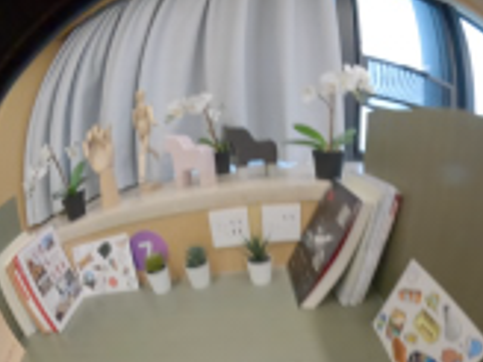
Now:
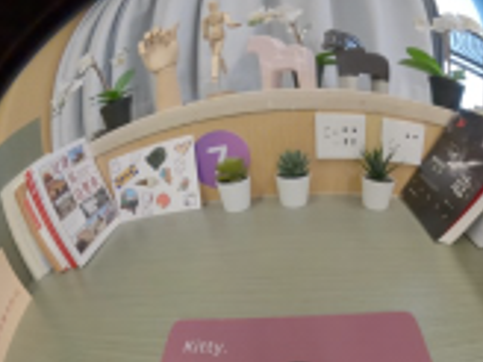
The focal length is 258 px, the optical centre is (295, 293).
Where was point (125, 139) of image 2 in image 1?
[81, 233]
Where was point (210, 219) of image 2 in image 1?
[145, 297]
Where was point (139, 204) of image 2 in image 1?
[96, 283]
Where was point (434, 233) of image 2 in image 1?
[299, 301]
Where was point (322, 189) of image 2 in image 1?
[223, 270]
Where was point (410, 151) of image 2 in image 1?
[289, 229]
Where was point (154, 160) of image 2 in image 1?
[103, 251]
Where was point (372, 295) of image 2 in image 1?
[232, 356]
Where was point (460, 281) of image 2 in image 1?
[308, 339]
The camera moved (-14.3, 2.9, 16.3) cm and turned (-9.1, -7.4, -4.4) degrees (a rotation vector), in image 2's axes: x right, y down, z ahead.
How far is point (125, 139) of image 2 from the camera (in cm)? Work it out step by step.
In image 1: (81, 233)
Lens distortion: too large to triangulate
Estimated depth ≈ 36.0 cm
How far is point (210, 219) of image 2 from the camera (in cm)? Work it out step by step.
In image 1: (145, 297)
Lens distortion: too large to triangulate
Estimated depth ≈ 43.0 cm
